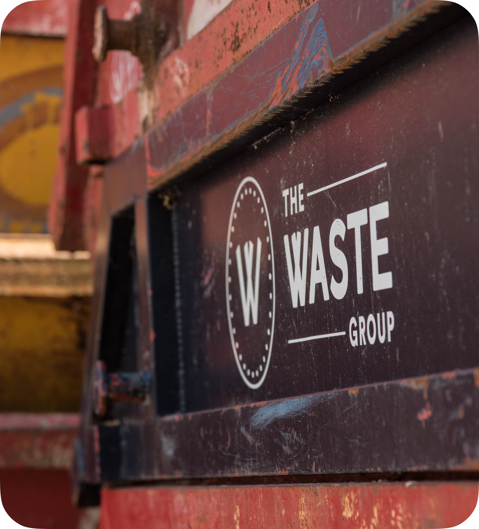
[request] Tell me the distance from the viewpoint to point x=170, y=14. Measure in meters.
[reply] 2.51
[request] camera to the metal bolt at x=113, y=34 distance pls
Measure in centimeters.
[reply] 254
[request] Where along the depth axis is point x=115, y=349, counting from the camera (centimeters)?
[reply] 278
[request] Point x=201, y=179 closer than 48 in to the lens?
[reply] No.
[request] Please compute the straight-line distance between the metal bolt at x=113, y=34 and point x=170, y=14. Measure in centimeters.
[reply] 13
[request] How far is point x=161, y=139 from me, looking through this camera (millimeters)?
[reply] 2414
